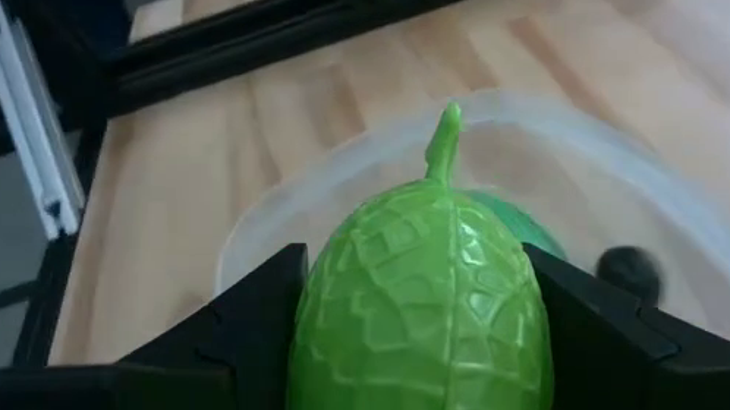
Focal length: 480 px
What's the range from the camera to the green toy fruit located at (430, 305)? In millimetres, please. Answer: 68 mm
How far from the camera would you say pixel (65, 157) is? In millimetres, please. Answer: 305 mm
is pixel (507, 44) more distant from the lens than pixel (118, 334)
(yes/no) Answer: Yes
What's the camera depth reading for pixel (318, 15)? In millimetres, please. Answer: 353 mm
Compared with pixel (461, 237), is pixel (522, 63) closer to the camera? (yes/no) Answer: No
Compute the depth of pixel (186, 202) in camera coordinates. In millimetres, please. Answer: 287 mm
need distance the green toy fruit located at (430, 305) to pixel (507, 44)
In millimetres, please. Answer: 280 mm
